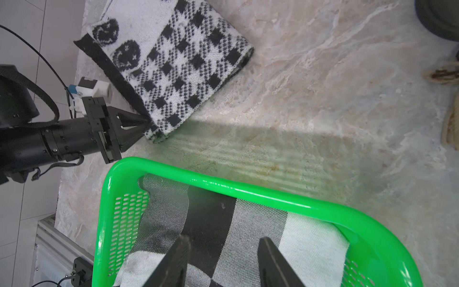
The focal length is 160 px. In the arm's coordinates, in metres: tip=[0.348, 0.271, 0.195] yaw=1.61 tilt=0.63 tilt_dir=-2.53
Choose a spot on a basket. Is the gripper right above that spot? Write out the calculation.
Basket: at (273, 197)
Where the gripper would land: (255, 202)
Gap right in the image ≈ 0.019 m
Gap up in the image ≈ 0.007 m
Image right, in the arm's axes = (cos(yaw), sin(yaw)) = (cos(1.61), sin(1.61)) = (-0.039, 0.999)
Image up, in the arm's axes = (-sin(yaw), cos(yaw)) = (-0.999, -0.039)
Move = gap right × image right + gap up × image up = 0.019 × (-0.039, 0.999) + 0.007 × (-0.999, -0.039) = (-0.008, 0.019) m
Target = tip + move = (0.348, 0.271) + (-0.008, 0.019) = (0.340, 0.290) m
Length of the move = √((-0.008)² + 0.019²) = 0.021 m
Lined up (within 0.02 m)? 0.021 ≥ 0.02, so no
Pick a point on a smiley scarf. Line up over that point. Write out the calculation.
Smiley scarf: at (184, 67)
Where the gripper would land: (255, 202)
Gap right in the image ≈ -0.146 m
Gap up in the image ≈ 0.203 m
Image right, in the arm's axes = (cos(yaw), sin(yaw)) = (cos(1.61), sin(1.61)) = (-0.039, 0.999)
Image up, in the arm's axes = (-sin(yaw), cos(yaw)) = (-0.999, -0.039)
Move = gap right × image right + gap up × image up = -0.146 × (-0.039, 0.999) + 0.203 × (-0.999, -0.039) = (-0.197, -0.154) m
Target = tip + move = (0.348, 0.271) + (-0.197, -0.154) = (0.151, 0.117) m
Length of the move = √((-0.197)² + (-0.154)²) = 0.250 m
Lined up already (within 0.02 m)? 0.250 ≥ 0.02, so no
